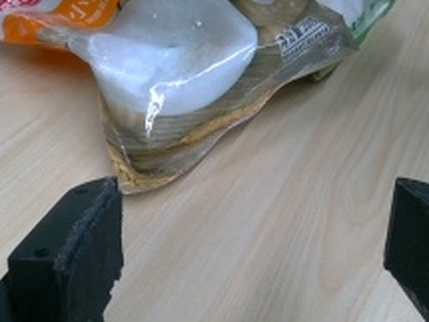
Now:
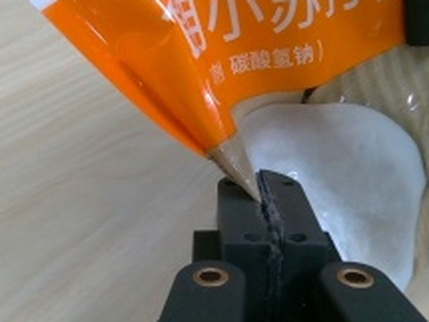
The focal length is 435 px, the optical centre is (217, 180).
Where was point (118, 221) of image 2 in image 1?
[45, 119]
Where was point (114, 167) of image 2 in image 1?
[39, 83]
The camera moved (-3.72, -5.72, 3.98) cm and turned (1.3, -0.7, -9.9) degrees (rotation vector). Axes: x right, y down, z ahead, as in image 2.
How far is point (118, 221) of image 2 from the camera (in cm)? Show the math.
In image 1: (45, 119)
Lens distortion: small
Without the rotation = (45, 119) rotated by (-1.3, 0.7, 9.9) degrees = (64, 101)
Parallax in y = 101 - 221 = -120 px
Pixels from centre = 101 - 180 = -79 px
Depth = (focal length * move down - pixels from centre * move ahead) / parallax = (435 * (-5.72) - (-79) * 3.98) / (-120) = (-2488.2 - (-314.42)) / (-120) = -2173.78 / (-120) = 18.1 cm
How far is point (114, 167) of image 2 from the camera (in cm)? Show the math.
In image 1: (39, 83)
Lens distortion: small
Without the rotation = (39, 83) rotated by (-1.3, 0.7, 9.9) degrees = (64, 65)
Parallax in y = 65 - 167 = -102 px
Pixels from centre = 65 - 180 = -115 px
Depth = (focal length * move down - pixels from centre * move ahead) / parallax = (435 * (-5.72) - (-115) * 3.98) / (-102) = (-2488.2 - (-457.7)) / (-102) = -2030.5 / (-102) = 19.9 cm
